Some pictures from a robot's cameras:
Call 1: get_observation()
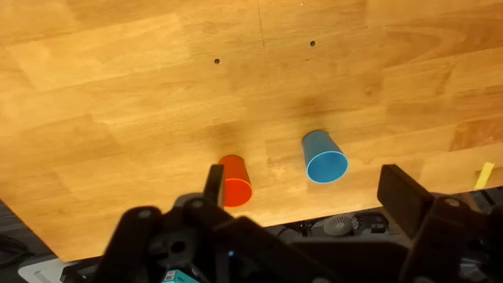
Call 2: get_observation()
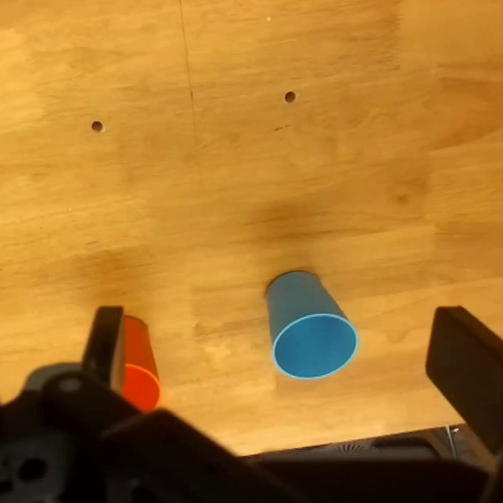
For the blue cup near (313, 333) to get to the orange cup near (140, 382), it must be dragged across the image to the left.
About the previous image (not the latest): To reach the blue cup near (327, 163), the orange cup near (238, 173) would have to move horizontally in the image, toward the right.
